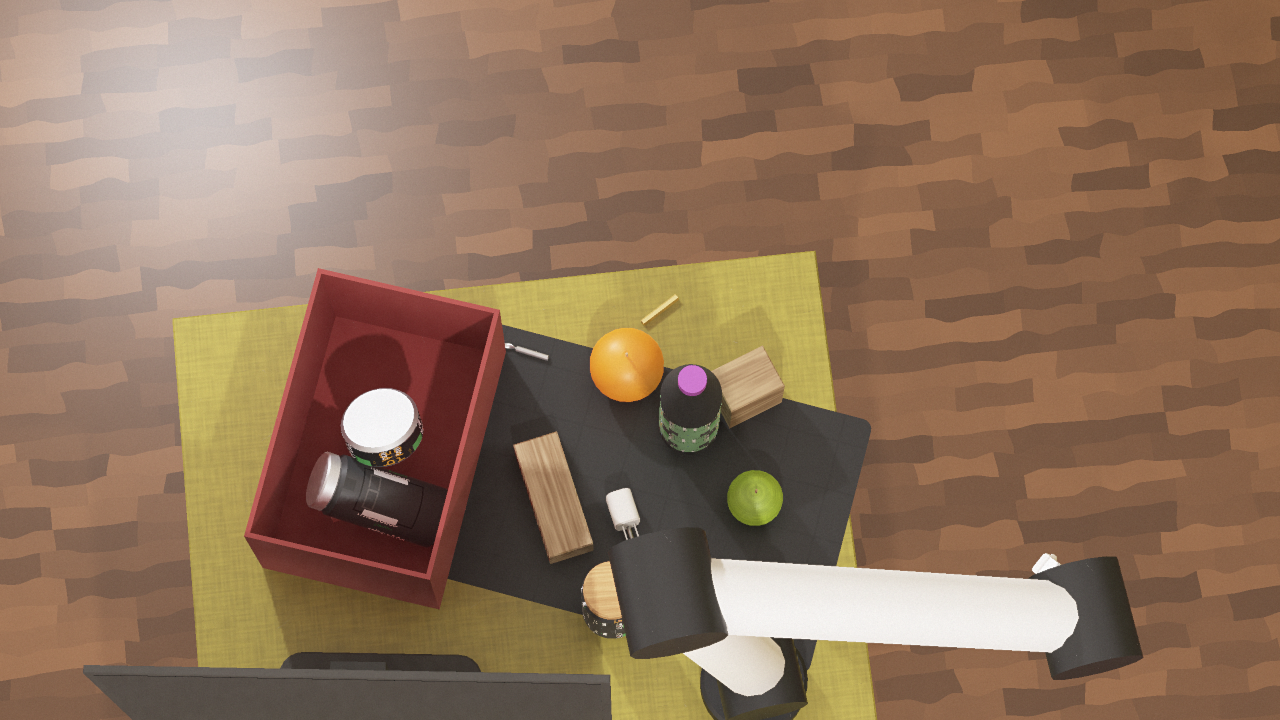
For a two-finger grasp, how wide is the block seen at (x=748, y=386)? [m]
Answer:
Somewhere near 0.07 m.
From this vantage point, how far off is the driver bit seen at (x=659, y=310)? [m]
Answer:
Close to 3.45 m.
